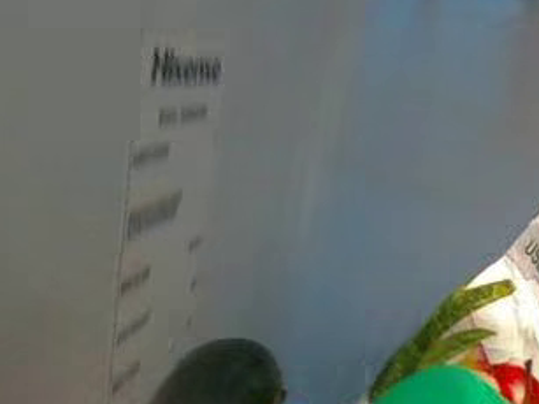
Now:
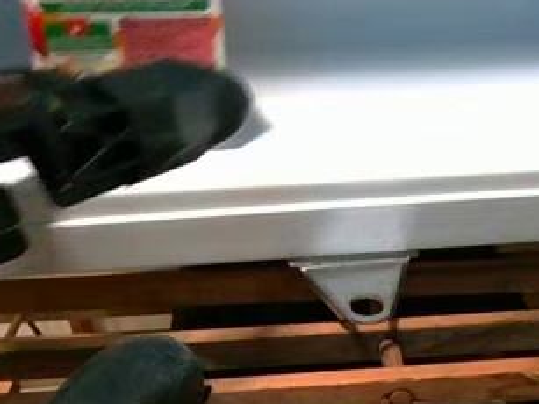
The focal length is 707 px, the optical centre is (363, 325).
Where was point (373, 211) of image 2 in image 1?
out of view
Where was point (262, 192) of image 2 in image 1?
out of view
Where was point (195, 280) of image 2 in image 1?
out of view
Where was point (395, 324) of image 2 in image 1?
out of view
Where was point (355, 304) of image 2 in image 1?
out of view
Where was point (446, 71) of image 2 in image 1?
out of view
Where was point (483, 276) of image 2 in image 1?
out of view
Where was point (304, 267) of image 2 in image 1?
out of view
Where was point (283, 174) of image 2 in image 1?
out of view
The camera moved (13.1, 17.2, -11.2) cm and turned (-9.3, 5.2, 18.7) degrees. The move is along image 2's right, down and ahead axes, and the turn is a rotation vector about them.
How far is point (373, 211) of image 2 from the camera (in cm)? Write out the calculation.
In image 1: out of view, so can't triangulate
Estimated depth ≈ 26.1 cm
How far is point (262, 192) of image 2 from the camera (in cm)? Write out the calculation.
In image 1: out of view, so can't triangulate
Estimated depth ≈ 25.7 cm
